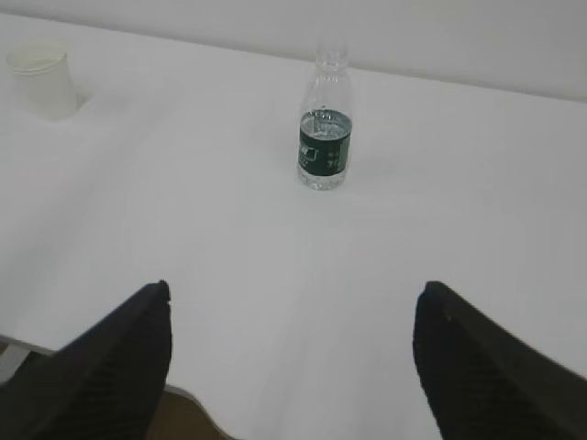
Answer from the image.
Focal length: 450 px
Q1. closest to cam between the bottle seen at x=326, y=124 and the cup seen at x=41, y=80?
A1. The bottle is in front.

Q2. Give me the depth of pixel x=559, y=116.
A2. Close to 664 mm.

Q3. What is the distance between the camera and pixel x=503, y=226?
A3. 508 mm.

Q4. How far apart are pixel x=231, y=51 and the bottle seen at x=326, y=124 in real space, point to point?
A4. Looks like 366 mm.

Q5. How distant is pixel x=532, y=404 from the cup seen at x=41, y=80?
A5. I get 659 mm.

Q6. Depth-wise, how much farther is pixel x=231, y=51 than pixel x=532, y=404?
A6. Estimated 697 mm.

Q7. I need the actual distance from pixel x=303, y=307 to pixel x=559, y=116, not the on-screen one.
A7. It comes to 501 mm.

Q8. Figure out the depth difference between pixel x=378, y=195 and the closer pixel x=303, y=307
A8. 110 mm, approximately.

